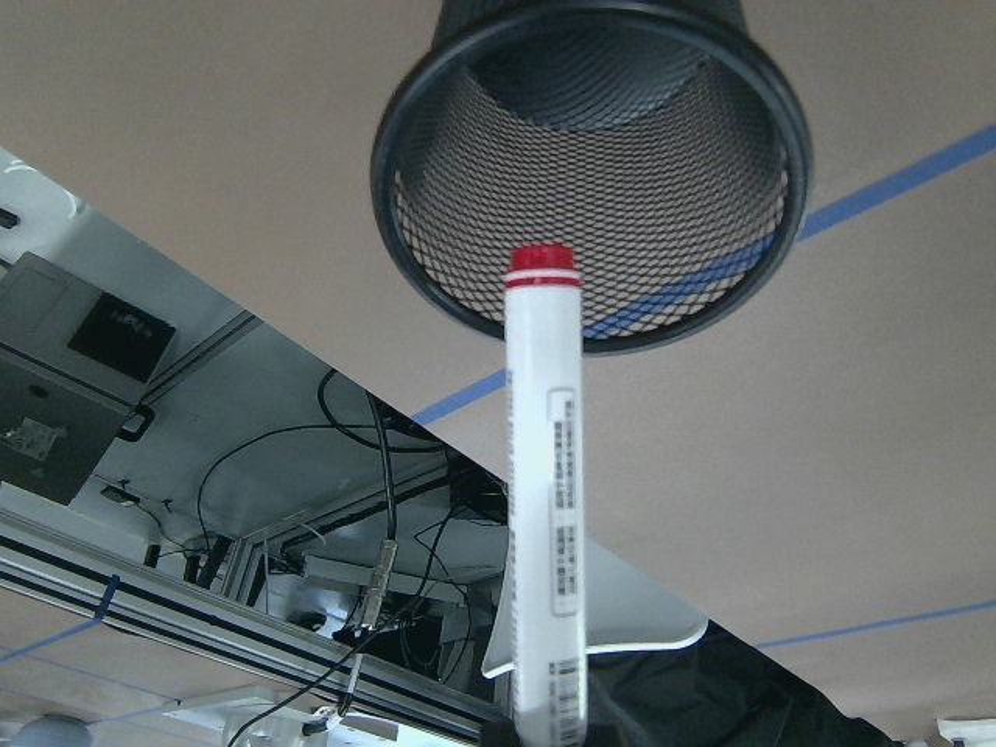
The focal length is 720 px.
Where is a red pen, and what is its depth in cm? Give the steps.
Position in the image: (543, 497)
Endpoints: (509, 496), (582, 495)
Span in pixels = √((582 - 509)² + (496 - 495)²) = 73 px
Actual span ≈ 1.3 cm
Depth = focal length · actual span / span in pixels = 720 · 1.3 / 73 = 12.8 cm
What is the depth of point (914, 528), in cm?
46.2
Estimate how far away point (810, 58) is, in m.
0.230
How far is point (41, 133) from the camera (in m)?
0.278
